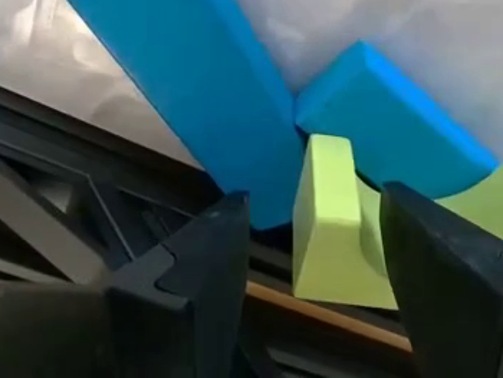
Would the blue arch block at (362,104) survive a crop that discards the right half of the image? Format: JSON
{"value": "no"}
Which side of the photo is the blue arch block at (362,104) not on, left or right? Format: JSON
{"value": "left"}
